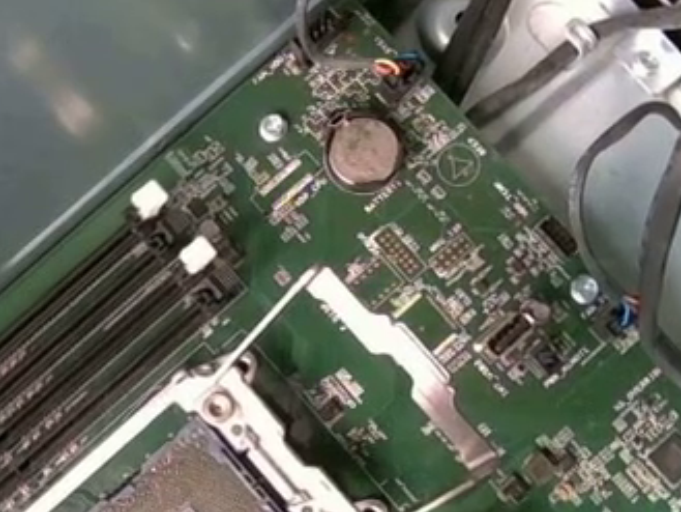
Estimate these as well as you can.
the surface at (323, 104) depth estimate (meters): 0.243
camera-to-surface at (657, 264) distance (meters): 0.190
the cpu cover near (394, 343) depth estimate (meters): 0.232
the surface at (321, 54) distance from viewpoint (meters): 0.237
